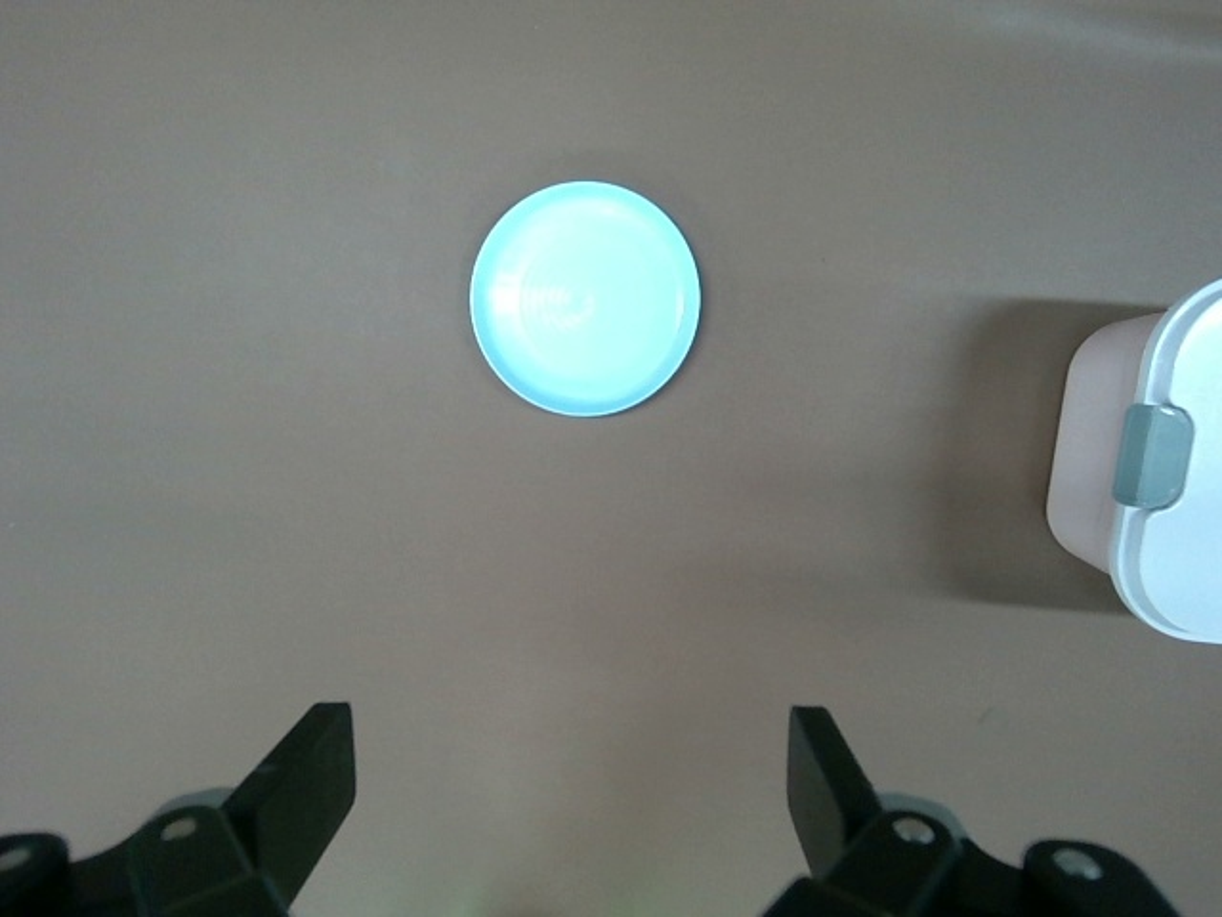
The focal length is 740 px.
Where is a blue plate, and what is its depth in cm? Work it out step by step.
Position in the image: (583, 281)
Edges: (586, 182), (586, 415)
Span in the image = 415 − 182 = 233 px
True span ≈ 18.4 cm
Distance = focal length × true span ÷ span in the image = 740 × 18.4 ÷ 233 = 58.4 cm
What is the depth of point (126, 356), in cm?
62.8
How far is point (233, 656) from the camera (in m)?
0.663
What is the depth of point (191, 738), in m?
0.675
